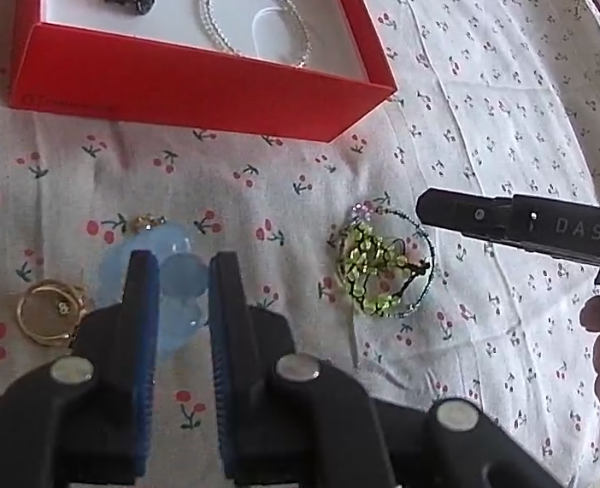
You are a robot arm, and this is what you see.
How far off is the point at [228, 190] from whoever took this picture? I need it in millimetres.
241 mm
Any idea how far the point at [111, 49] is from the point at [485, 210]? I need it in millimetres.
178 mm
Give the depth of the point at [485, 210] relative to the camera. I need it in millimetres.
237 mm
depth of the point at [508, 208]
I need it in millimetres.
222 mm
Estimate the camera's range to the point at [14, 417]. I need it in millimetres.
62 mm
Camera distance of the point at [528, 273]? I need it in millimetres.
379 mm
